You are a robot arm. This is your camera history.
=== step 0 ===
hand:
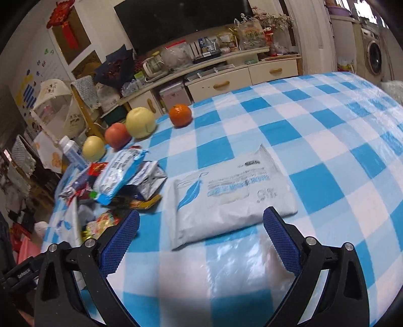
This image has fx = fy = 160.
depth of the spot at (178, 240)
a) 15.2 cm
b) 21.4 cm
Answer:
a
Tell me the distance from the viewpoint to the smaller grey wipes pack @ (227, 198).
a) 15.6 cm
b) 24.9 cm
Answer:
a
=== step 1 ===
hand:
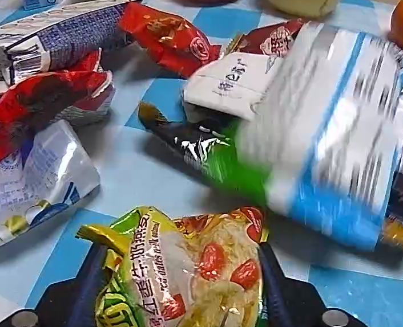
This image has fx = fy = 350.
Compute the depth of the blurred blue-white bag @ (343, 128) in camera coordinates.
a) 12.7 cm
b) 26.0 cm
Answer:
a
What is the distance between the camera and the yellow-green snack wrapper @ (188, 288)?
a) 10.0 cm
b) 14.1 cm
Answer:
a
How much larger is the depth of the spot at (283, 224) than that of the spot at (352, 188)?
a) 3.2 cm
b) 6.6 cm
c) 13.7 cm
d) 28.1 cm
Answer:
a
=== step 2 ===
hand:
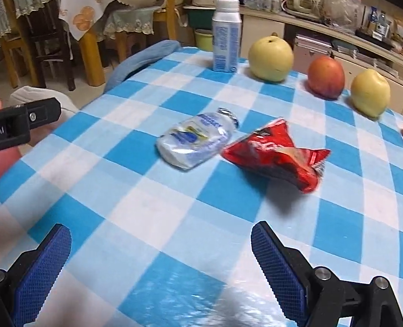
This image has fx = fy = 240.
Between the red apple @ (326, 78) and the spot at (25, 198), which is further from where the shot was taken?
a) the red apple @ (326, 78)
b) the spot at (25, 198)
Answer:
a
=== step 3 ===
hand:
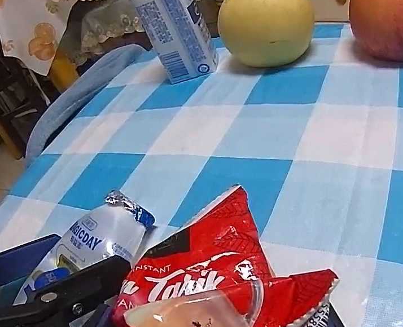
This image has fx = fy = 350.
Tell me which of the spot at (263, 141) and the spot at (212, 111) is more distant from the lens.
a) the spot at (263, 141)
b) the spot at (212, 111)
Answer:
b
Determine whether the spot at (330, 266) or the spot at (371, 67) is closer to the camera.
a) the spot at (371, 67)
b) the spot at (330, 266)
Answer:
b
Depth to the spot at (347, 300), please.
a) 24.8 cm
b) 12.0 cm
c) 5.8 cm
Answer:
b
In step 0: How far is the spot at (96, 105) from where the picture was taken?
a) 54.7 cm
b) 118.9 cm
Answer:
b
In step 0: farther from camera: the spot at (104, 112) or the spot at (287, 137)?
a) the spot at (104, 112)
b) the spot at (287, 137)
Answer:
a
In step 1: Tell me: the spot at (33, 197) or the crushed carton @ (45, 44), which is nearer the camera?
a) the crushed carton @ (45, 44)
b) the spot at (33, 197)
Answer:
b
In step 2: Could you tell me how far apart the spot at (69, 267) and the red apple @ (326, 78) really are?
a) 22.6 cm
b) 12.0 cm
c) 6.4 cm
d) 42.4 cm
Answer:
d
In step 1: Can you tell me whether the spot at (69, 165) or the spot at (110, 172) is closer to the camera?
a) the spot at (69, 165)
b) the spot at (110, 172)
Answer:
a
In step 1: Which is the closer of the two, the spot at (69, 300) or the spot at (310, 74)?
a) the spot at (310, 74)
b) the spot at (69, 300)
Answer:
b
